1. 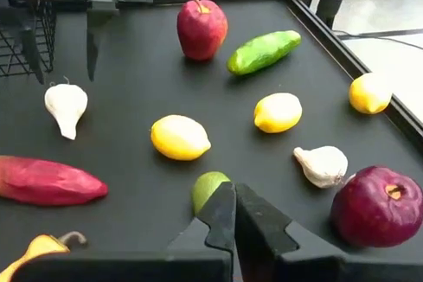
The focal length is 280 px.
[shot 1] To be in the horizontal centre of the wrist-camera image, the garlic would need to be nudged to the left.
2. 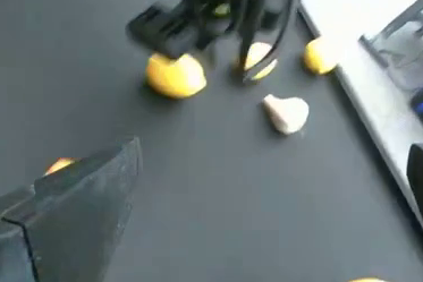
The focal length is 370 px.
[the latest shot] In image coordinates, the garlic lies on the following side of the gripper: right.
